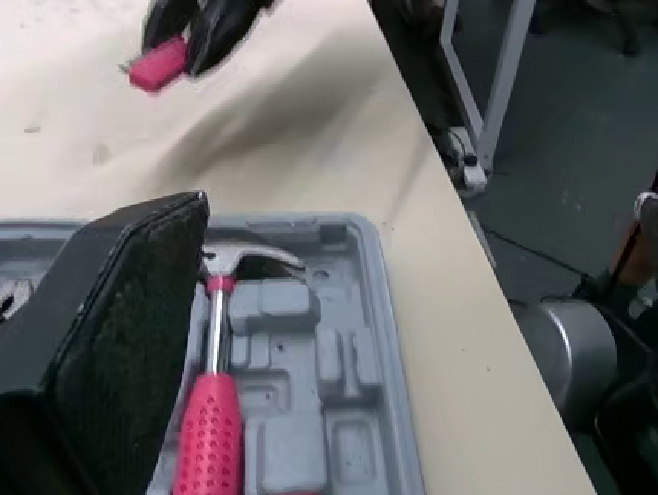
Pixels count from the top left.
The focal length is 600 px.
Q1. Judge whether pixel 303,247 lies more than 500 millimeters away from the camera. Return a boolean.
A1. False

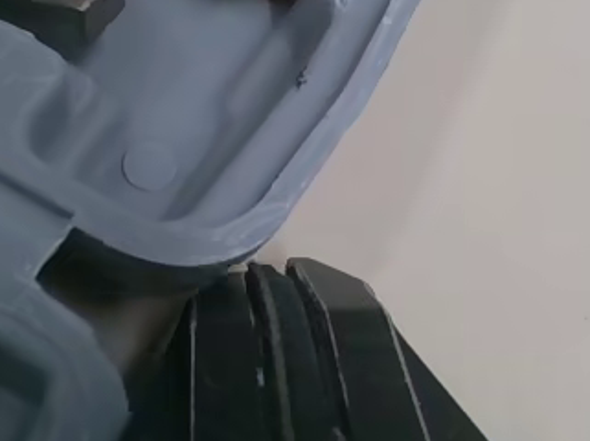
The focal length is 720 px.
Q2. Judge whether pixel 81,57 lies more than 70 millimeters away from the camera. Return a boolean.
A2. True

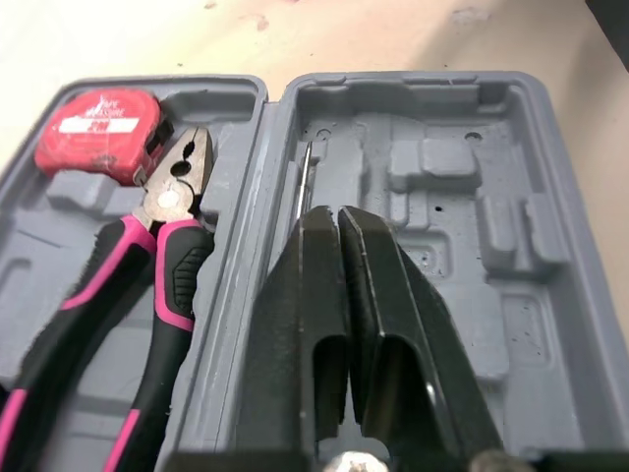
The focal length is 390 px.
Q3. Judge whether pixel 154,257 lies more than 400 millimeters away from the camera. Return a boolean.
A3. False

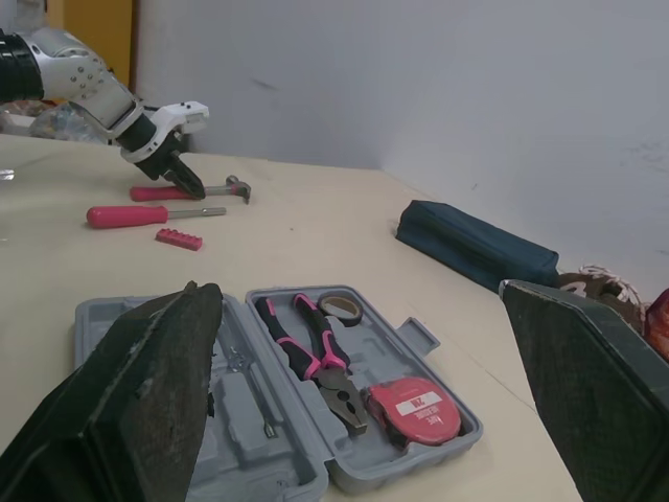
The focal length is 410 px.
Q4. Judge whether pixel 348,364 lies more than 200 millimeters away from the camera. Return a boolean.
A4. True

